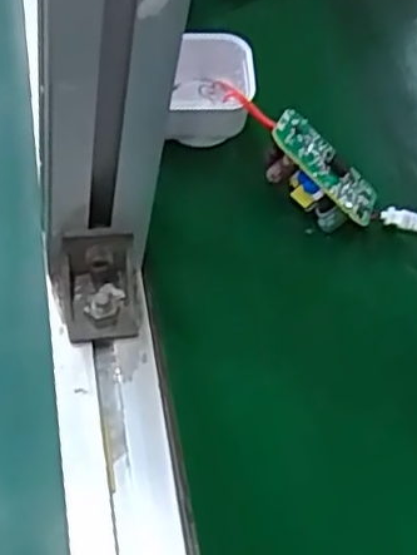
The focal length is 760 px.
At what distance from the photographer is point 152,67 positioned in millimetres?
240

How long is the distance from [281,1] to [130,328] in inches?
10.91

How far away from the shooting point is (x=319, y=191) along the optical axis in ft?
1.146

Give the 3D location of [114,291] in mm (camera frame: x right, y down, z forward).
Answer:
(-39, 6, 310)

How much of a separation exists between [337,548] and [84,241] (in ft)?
0.684

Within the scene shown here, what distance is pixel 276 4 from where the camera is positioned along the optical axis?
1.599ft

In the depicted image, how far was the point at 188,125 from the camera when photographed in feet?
1.166

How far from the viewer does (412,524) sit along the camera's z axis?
1.272 ft

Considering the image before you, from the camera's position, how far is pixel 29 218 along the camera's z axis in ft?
1.085

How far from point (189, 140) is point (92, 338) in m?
0.124

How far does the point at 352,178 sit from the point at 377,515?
170 millimetres

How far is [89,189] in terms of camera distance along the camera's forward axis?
0.281m

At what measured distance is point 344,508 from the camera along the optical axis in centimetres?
38.5

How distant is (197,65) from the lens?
382 millimetres

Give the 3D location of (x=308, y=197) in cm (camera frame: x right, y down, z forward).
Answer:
(4.7, -3.8, 35.8)

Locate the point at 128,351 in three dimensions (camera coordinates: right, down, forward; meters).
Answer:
(-0.032, 0.030, 0.303)
